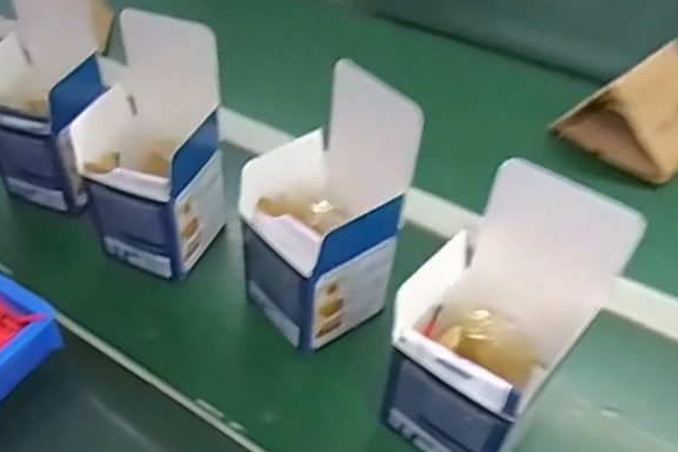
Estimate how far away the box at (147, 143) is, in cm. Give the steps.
Edge pixels: (141, 10), (152, 273)
Actual size ≈ 21.0 cm
Size in pixels = sqrt((152 - 141)^2 + (273 - 10)^2) = 263 px
Focal length ≈ 680 px
Distance = focal length * actual size / size in pixels = 680 * 21.0 / 263 = 54.3 cm
